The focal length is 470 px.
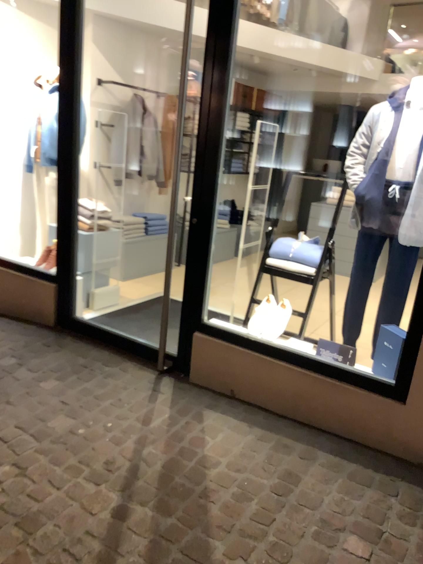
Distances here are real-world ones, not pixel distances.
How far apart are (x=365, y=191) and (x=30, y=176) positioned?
8.72 ft

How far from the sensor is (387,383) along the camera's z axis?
7.32 ft

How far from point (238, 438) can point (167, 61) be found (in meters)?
4.06

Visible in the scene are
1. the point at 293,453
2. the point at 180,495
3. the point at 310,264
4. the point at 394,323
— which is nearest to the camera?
the point at 180,495

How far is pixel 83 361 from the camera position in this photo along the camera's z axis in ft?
9.66

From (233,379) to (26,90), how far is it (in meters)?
2.98

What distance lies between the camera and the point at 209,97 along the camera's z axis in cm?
241

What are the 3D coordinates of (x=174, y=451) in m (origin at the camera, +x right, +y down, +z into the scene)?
(-0.17, 0.80, 2.16)

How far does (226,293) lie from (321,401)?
249 centimetres

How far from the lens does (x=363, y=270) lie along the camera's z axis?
271cm

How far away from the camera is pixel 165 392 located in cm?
266

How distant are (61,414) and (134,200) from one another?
9.22ft

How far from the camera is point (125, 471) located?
2.01m

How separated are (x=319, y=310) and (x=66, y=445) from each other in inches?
117

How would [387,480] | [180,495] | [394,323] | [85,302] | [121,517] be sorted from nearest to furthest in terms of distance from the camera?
[121,517] → [180,495] → [387,480] → [394,323] → [85,302]

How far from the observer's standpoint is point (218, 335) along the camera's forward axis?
8.90 ft

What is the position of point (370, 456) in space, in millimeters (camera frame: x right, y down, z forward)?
(745, 842, 2205)

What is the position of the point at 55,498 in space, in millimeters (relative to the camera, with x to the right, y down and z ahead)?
(-611, 872, 1853)

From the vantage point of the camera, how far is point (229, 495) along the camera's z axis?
1899mm

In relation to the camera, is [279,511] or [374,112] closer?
[279,511]

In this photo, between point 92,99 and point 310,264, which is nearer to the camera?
point 310,264

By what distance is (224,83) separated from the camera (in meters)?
2.41

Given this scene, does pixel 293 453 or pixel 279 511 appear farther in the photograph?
pixel 293 453
